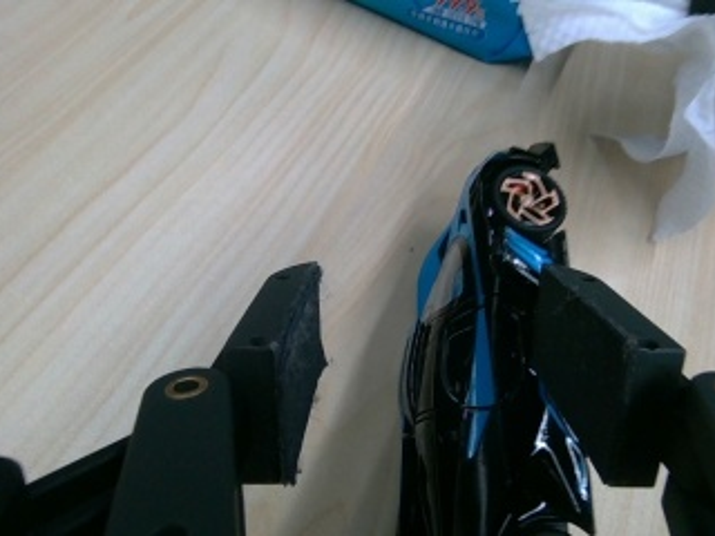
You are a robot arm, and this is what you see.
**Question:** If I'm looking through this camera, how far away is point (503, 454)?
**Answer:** About 3.6 inches.

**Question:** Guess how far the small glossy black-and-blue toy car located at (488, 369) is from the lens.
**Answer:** Looks like 3.8 inches.

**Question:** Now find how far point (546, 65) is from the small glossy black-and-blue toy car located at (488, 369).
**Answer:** Close to 8.5 inches.

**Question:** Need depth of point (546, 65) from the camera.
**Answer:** Close to 9.9 inches.

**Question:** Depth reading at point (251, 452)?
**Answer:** 3.0 inches or so.

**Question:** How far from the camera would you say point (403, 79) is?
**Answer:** Its depth is about 9.3 inches.

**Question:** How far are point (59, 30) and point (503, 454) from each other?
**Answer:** Roughly 10.3 inches in a straight line.

